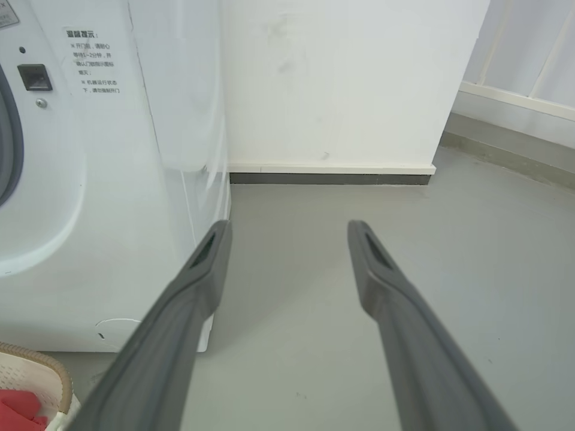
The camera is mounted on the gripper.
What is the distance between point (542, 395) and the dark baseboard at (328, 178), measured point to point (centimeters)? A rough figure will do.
75 centimetres.
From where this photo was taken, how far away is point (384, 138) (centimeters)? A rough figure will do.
94 centimetres.
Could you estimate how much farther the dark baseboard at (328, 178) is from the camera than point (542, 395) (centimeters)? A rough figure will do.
51 centimetres.
